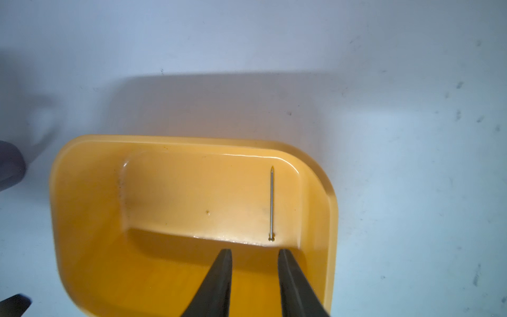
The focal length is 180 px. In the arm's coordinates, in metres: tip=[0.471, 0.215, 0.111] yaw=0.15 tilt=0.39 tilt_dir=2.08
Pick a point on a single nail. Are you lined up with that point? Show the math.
Single nail: at (271, 202)
Going straight down, the gripper lands at: (268, 198)
Error right in the image ≈ 0.003 m
Error up in the image ≈ -0.005 m
Image right, in the arm's axes = (cos(yaw), sin(yaw)) = (cos(0.15), sin(0.15)) = (0.989, 0.149)
Image up, in the arm's axes = (-sin(yaw), cos(yaw)) = (-0.149, 0.989)
Move = error right · image right + error up · image up = 0.003 · (0.989, 0.149) + (-0.005) · (-0.149, 0.989) = (0.004, -0.004) m
New position = tip + move = (0.471, 0.215) + (0.004, -0.004) = (0.475, 0.211) m
Length of the move = √(0.004² + (-0.004)²) = 0.006 m
Lined up (within 0.02 m)? 0.006 < 0.02, so yes
